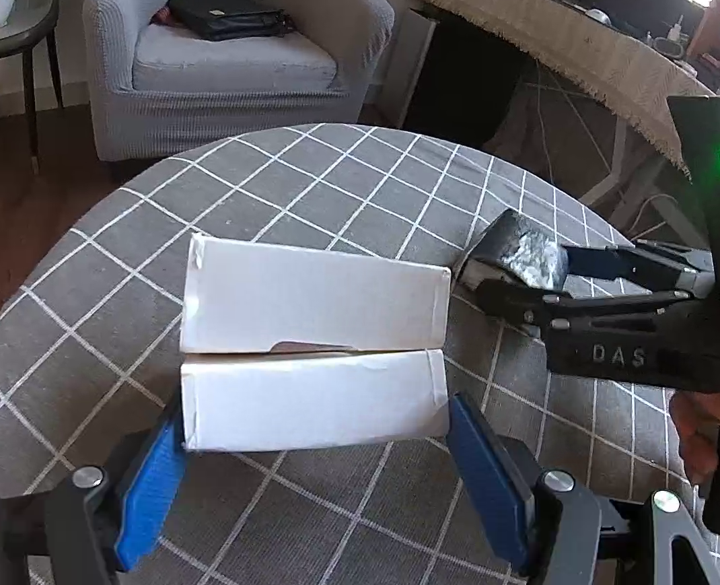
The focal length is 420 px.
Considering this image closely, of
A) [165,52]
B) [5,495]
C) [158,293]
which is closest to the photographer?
[5,495]

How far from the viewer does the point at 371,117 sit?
155.0cm

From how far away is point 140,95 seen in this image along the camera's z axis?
73.0cm

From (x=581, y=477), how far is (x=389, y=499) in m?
0.095

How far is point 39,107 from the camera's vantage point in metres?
1.080

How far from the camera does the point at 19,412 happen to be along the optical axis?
107mm

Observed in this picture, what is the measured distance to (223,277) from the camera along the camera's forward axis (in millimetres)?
100

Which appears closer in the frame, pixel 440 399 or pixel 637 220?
pixel 440 399

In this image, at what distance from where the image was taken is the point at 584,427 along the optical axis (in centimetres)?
17.6

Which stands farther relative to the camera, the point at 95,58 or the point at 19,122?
the point at 19,122

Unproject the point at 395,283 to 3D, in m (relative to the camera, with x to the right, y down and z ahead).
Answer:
(0.010, -0.002, 0.113)

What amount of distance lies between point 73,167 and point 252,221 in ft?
3.602

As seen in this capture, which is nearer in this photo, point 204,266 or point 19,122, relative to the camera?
point 204,266

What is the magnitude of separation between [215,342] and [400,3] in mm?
1697

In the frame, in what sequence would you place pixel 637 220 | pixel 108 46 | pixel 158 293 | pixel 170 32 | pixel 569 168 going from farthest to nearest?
1. pixel 569 168
2. pixel 637 220
3. pixel 170 32
4. pixel 108 46
5. pixel 158 293

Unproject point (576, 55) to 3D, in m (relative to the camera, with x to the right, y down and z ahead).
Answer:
(0.544, -0.569, 0.789)

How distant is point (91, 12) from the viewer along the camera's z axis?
53.4cm

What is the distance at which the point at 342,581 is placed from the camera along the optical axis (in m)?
0.109

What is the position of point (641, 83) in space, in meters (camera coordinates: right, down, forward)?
(0.618, -0.438, 0.651)

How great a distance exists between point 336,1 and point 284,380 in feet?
3.483

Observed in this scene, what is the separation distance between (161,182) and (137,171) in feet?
3.158

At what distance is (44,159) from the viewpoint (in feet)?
3.050
